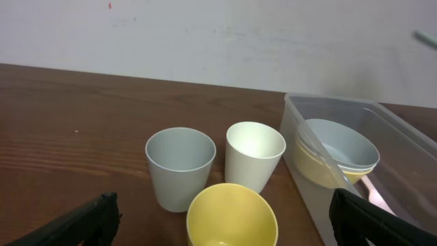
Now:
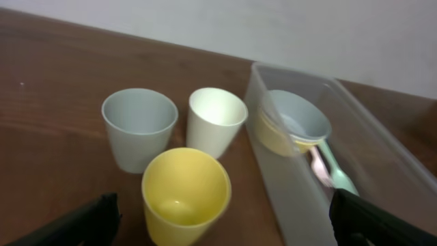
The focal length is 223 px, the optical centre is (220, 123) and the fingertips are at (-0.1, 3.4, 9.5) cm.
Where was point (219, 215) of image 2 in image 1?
out of view
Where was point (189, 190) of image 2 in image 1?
[233, 229]
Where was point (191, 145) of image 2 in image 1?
[231, 180]
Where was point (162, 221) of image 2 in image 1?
out of view
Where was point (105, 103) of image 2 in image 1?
[148, 143]
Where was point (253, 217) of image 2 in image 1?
out of view
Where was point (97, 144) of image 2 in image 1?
[142, 183]
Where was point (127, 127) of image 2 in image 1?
[168, 165]
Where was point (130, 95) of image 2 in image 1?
[170, 134]
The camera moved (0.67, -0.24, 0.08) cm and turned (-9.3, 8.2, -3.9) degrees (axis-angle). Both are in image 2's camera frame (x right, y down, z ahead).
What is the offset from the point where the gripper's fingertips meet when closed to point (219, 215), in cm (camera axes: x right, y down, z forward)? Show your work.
Match in image 1: out of view, so can't triangulate
Estimated depth ≈ 18.1 cm
Right of the camera = (x − centre x) × depth ÷ focal length = (219 − 220) × 18.1 ÷ 223 = -0.1 cm
Down from the camera = (y − centre y) × depth ÷ focal length = (215 − 123) × 18.1 ÷ 223 = 7.5 cm
Offset = (right, down, depth) − fingertips = (-0.1, 7.5, 18.1) − (-0.1, 3.4, 9.5) = (0.0, 4.1, 8.6) cm
Would closing now pinch that exact spot? no
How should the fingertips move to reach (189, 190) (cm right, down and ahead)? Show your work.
Match in image 1: (233, 229)
Lens distortion: small
Corrected for the turn = (233, 229) rotated by (9.3, -8.2, 3.9) degrees = (195, 187)
Shift in x = 195 − 189 = 6 px, too small to triangulate
Estimated depth ≈ 24.6 cm
Right of the camera = (x − centre x) × depth ÷ focal length = (189 − 220) × 24.6 ÷ 223 = -3.4 cm
Down from the camera = (y − centre y) × depth ÷ focal length = (190 − 123) × 24.6 ÷ 223 = 7.4 cm
Offset = (right, down, depth) − fingertips = (-3.4, 7.4, 24.6) − (-0.1, 3.4, 9.5) = (-3.3, 4.0, 15.1) cm
Would closing now pinch that exact spot? no
